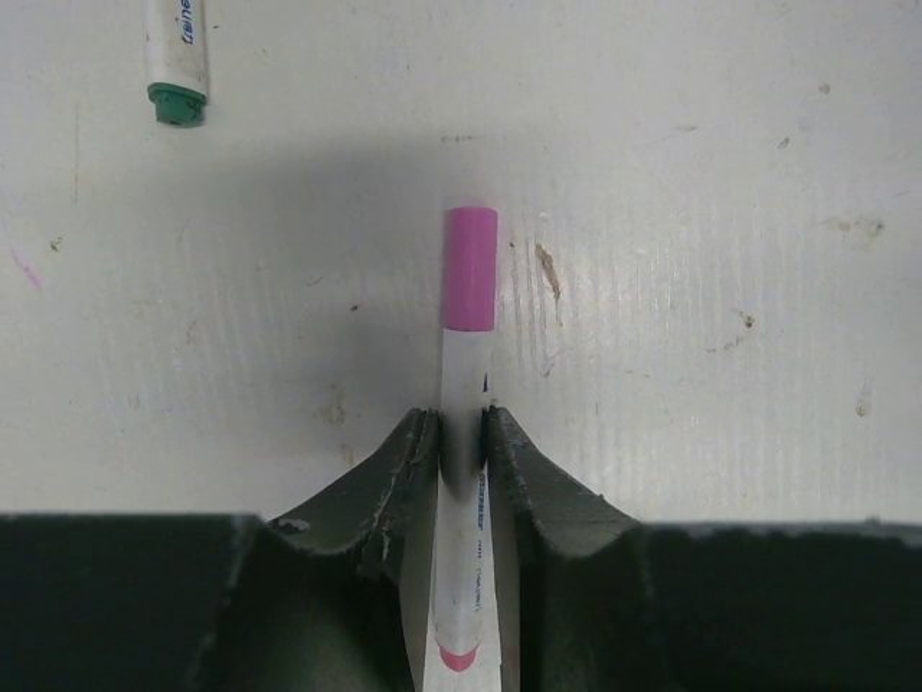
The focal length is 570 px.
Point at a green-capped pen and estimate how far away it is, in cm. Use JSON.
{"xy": [177, 58], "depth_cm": 12.8}
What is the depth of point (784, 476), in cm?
15.9
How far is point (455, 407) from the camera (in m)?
0.144
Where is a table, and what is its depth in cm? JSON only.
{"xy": [721, 361], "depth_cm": 15.4}
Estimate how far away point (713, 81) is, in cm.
14.4
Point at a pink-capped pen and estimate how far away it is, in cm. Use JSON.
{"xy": [464, 378], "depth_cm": 14.2}
